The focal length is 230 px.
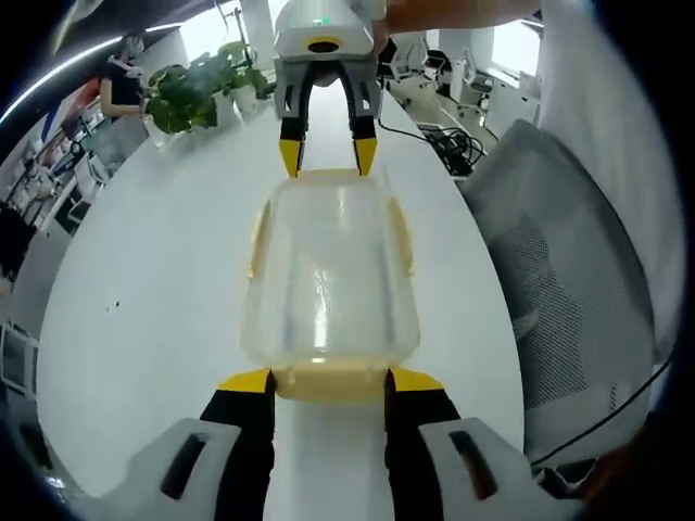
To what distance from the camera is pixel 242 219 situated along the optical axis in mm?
324

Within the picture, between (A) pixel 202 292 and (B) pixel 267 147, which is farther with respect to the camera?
(B) pixel 267 147

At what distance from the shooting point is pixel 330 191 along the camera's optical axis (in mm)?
227

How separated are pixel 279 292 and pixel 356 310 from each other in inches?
2.85

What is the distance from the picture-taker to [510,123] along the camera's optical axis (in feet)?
5.390

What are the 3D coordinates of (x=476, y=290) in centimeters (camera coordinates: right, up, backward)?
(16.2, -3.3, -24.3)

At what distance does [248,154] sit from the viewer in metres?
0.432

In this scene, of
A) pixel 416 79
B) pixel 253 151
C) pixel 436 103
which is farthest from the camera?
pixel 416 79

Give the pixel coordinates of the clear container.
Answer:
(329, 277)

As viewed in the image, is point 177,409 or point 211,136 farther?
point 211,136

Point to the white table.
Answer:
(152, 282)

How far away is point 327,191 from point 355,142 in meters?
0.059

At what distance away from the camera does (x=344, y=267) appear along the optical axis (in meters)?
0.214

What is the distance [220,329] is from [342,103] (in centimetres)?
65.7

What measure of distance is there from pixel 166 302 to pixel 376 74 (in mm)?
375

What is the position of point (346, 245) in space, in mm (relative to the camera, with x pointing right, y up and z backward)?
(5, 17, -222)

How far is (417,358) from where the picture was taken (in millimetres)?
209

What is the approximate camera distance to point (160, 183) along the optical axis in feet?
1.423

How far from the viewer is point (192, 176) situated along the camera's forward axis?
1.372 feet
